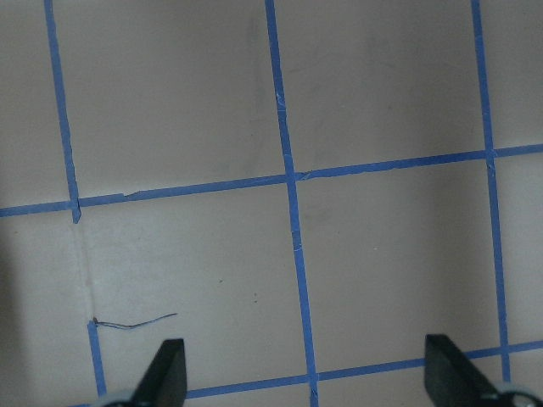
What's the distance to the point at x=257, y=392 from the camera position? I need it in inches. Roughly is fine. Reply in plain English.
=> It's roughly 18 inches from the lens.
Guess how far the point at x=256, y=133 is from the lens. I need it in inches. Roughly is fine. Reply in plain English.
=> It's 18 inches away.
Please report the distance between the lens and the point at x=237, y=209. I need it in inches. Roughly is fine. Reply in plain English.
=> It's about 18 inches away.
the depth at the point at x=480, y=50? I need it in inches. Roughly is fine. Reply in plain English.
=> Looks like 18 inches.
